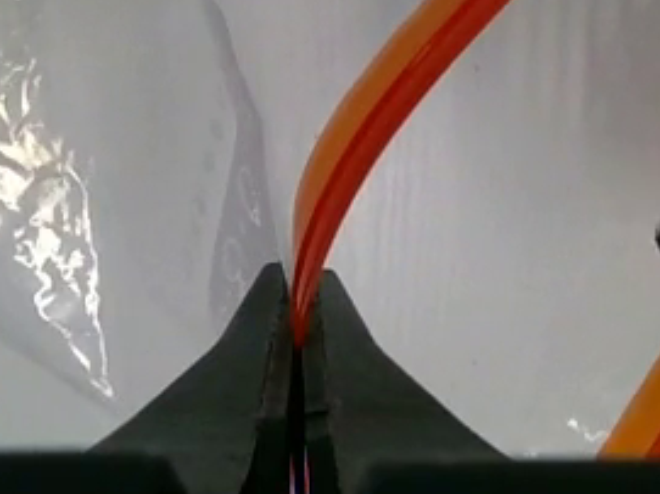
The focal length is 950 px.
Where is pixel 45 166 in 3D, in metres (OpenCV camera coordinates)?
(-0.100, -0.028, 0.331)

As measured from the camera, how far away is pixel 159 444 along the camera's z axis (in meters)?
0.08

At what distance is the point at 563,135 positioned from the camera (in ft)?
1.14

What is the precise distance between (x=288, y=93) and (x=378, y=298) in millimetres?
87

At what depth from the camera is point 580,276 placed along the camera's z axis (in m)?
0.37

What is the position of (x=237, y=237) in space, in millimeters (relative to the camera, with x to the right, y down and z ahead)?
(-34, -4, 349)

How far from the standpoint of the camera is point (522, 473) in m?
0.04

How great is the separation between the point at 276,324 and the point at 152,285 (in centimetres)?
24.1

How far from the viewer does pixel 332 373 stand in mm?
101

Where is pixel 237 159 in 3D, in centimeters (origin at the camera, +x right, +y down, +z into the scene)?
(-3.3, -3.2, 33.8)

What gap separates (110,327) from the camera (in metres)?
0.36

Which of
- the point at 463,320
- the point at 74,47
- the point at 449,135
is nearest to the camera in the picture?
the point at 74,47

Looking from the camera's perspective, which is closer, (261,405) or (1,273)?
(261,405)

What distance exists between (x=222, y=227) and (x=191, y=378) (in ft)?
0.81

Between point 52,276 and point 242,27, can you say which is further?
point 52,276

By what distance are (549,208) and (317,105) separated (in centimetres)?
9.7

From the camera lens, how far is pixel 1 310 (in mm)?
349

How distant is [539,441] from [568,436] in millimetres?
12

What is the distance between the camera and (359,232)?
1.164 ft

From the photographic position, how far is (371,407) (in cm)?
9.2

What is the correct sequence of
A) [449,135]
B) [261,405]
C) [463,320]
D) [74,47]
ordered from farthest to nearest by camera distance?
[463,320]
[449,135]
[74,47]
[261,405]

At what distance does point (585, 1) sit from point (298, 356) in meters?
0.26

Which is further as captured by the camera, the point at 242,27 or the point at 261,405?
the point at 242,27
